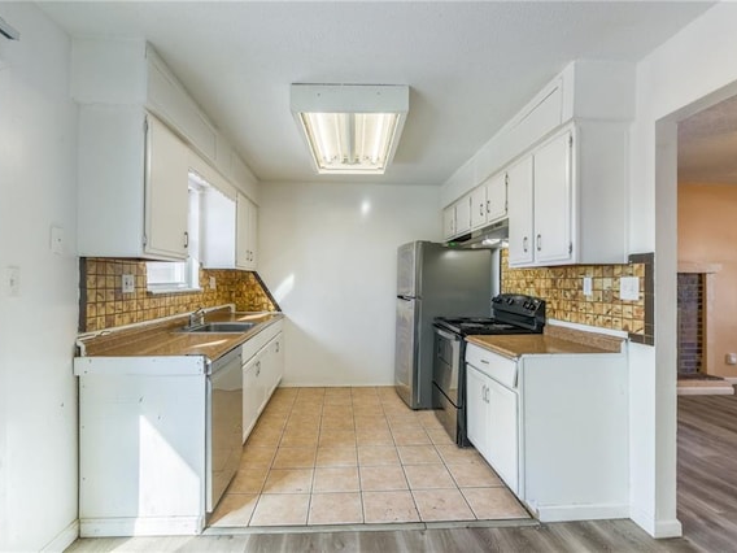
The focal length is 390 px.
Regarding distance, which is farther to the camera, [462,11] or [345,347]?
[345,347]

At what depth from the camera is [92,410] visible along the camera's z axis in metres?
1.81

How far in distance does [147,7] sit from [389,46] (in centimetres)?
105

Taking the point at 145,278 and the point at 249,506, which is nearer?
the point at 249,506

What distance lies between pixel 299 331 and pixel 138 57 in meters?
3.09

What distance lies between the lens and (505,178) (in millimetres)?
2845

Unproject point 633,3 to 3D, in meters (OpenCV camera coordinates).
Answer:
(1.06, -1.09, 1.59)

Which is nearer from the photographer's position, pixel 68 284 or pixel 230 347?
pixel 68 284

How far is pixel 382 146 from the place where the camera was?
9.34 ft

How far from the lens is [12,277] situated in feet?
4.76

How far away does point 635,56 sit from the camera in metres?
1.99

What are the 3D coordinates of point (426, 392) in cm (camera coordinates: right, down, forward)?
(54, 111, 370)

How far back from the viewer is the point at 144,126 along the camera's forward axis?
1.85 meters

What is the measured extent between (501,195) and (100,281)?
2655mm

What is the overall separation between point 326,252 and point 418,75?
2.58 metres

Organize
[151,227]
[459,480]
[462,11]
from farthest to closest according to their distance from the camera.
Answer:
[459,480]
[151,227]
[462,11]

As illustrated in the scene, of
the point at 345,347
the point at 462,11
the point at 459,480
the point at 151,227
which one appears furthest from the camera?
the point at 345,347

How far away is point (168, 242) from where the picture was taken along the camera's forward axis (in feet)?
6.83

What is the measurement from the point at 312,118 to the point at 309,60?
1.57 ft

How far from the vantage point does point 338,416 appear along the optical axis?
3.51 m

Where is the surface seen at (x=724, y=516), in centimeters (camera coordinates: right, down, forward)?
(190, 128, 214)

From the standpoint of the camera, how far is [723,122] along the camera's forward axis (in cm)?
285

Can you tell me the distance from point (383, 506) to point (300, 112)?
2.25 metres
